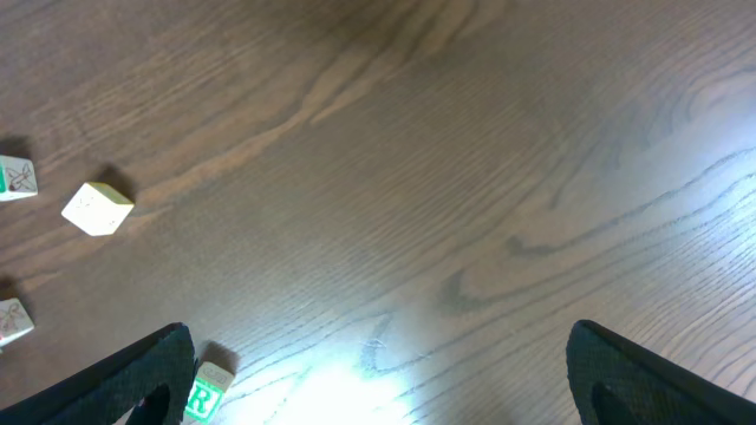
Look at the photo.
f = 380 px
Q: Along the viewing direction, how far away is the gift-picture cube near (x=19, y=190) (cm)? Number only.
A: 29.8
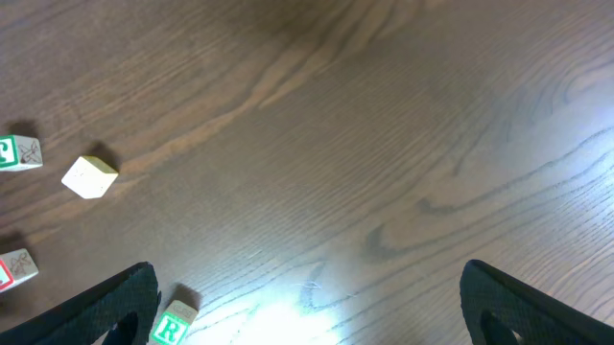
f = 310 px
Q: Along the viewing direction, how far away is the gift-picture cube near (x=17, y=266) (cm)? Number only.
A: 30.1
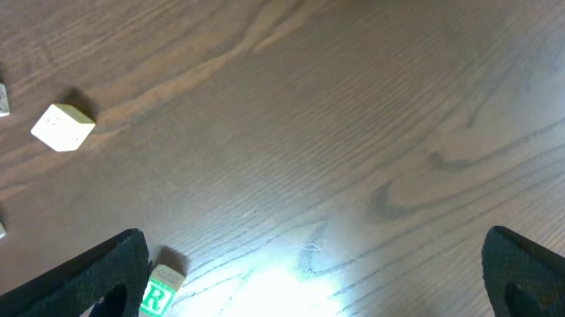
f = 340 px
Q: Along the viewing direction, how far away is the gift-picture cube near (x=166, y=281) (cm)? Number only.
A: 30.8
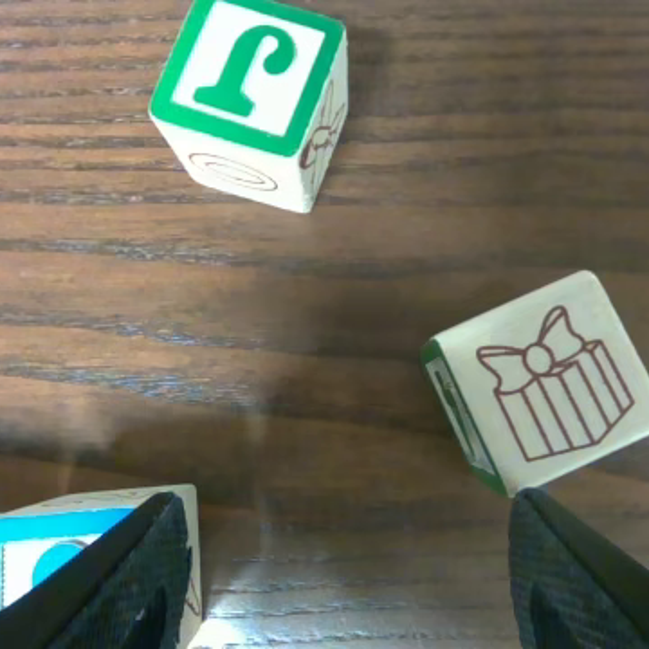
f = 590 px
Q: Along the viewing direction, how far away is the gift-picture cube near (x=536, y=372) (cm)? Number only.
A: 9.8
